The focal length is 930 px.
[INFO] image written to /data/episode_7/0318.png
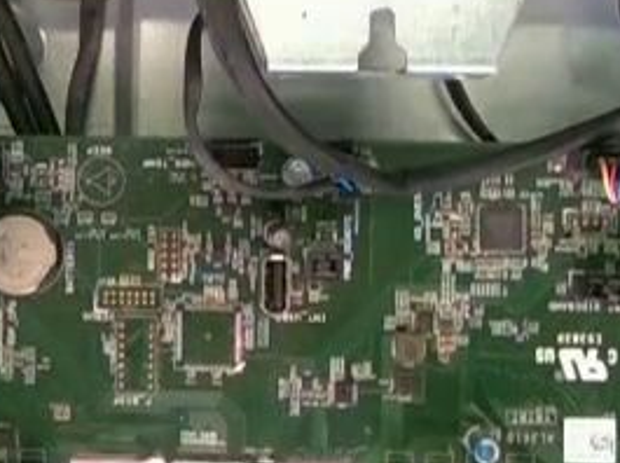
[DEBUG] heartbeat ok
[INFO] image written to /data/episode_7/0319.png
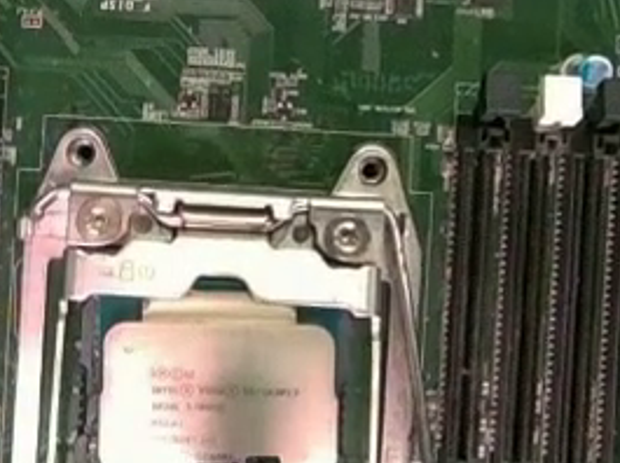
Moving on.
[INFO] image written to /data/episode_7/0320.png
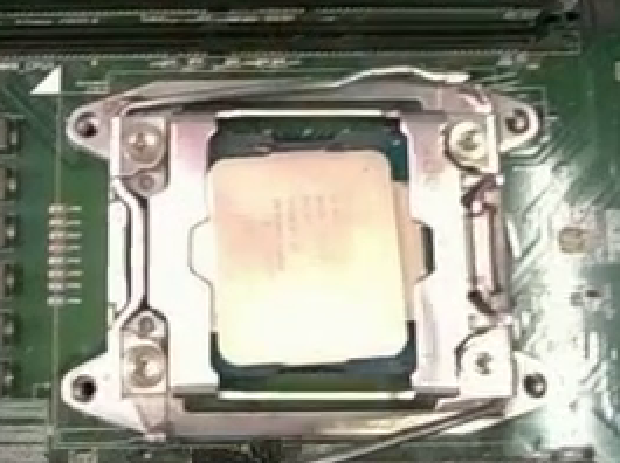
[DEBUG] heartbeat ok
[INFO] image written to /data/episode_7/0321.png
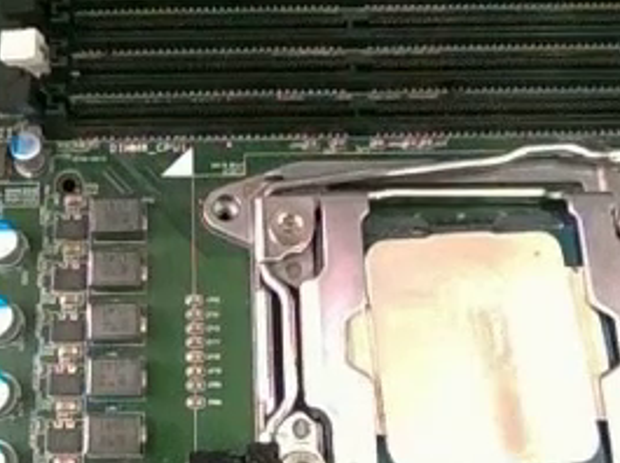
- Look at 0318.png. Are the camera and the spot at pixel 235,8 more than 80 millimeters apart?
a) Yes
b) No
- a
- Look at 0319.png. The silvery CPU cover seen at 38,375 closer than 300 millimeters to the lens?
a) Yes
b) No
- a
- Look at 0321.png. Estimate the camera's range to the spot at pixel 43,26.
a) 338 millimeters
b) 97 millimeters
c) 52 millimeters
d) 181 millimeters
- d
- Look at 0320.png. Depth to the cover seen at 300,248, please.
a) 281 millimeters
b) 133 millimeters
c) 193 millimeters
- c
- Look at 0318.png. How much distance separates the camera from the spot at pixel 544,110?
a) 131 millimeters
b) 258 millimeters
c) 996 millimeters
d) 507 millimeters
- b
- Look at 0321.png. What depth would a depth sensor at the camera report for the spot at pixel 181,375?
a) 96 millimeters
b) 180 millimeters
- b
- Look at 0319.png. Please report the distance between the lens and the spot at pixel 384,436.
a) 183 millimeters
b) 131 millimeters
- a
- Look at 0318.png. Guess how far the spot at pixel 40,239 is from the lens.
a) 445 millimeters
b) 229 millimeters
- b
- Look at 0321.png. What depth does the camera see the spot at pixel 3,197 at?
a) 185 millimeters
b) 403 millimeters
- a
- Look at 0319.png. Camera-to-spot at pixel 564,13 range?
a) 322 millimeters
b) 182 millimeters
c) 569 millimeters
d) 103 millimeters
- b
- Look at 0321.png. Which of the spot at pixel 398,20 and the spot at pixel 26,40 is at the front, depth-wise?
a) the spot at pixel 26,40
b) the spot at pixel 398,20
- a
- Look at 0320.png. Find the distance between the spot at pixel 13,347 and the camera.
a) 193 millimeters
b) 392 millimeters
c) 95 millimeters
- a
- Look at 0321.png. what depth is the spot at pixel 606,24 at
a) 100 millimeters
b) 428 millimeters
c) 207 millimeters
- c
